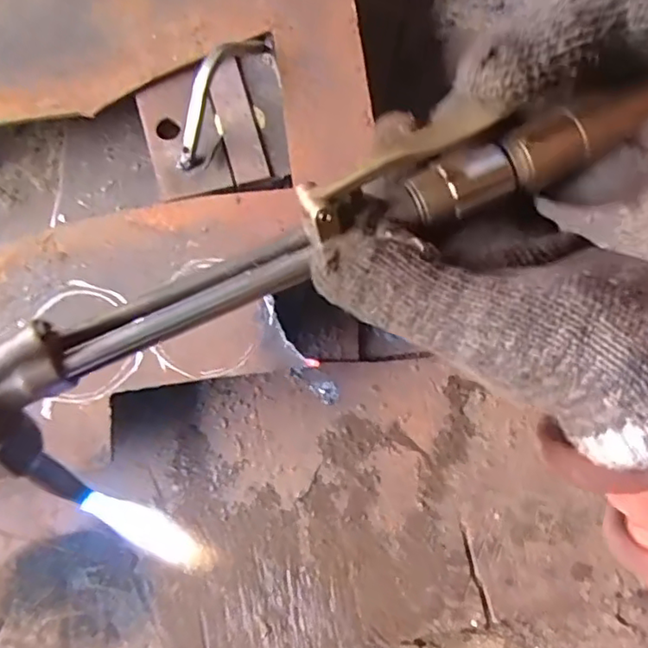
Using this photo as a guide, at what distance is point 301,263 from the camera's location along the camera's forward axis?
0.754 feet

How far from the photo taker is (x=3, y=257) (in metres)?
0.47

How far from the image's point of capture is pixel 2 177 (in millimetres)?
557

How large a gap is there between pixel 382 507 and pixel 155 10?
1.492 ft

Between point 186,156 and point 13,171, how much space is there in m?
0.19

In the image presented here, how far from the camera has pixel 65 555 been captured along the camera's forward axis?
1.542ft

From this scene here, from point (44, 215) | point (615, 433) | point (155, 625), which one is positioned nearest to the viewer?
point (615, 433)

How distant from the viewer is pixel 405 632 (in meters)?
0.46

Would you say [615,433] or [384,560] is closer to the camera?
[615,433]

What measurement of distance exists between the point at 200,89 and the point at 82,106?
0.10 meters

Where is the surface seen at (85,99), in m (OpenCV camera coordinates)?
(-0.195, -0.184, 0.491)

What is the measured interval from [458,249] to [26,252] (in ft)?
1.22

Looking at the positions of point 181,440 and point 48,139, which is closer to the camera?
point 181,440

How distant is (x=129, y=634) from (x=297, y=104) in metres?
0.44

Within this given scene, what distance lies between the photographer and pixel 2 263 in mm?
470

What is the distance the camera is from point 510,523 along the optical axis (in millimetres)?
478

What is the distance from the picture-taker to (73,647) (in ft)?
1.50

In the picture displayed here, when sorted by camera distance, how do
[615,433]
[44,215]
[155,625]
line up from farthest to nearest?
[44,215] > [155,625] > [615,433]

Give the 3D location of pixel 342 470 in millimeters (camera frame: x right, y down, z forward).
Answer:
(15, 120, 491)

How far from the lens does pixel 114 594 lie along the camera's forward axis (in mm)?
467

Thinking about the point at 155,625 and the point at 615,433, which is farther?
the point at 155,625

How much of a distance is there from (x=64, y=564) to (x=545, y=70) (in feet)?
1.55

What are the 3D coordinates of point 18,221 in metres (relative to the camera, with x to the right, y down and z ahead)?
(-0.280, -0.094, 0.550)
